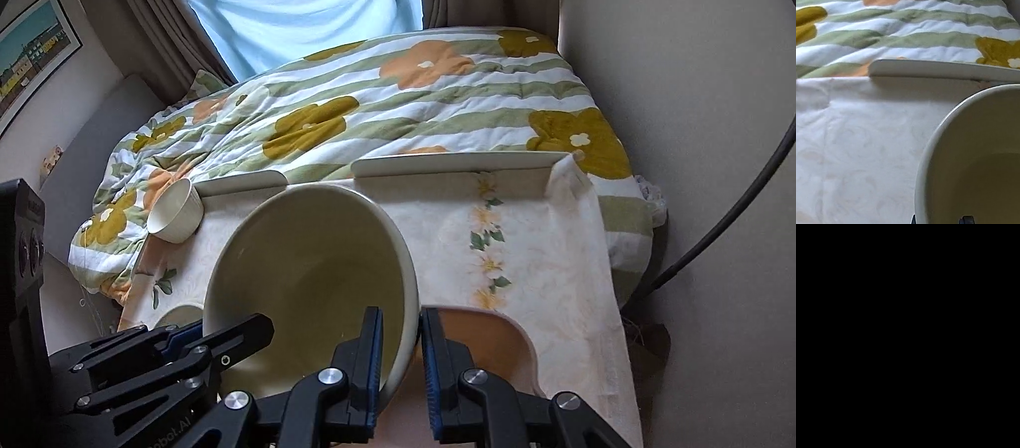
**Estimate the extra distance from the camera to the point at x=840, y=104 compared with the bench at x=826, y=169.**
5.4 cm

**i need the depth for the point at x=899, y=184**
26.3 cm

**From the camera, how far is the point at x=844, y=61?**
61.9 cm

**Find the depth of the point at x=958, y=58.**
67.2 cm

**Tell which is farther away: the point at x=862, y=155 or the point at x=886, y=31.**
the point at x=886, y=31

